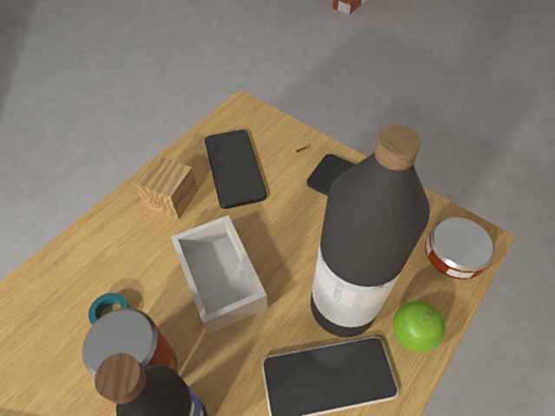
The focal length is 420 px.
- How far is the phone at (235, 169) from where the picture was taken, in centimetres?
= 67.4
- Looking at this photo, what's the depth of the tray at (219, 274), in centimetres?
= 57.5
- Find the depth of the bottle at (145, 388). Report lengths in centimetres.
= 29.9
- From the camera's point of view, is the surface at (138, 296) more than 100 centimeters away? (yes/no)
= no
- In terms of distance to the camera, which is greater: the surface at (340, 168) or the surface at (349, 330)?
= surface at (340, 168)
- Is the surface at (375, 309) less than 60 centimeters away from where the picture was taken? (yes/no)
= yes
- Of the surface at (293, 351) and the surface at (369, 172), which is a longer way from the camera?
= surface at (293, 351)
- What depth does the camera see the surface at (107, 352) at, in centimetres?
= 41.0
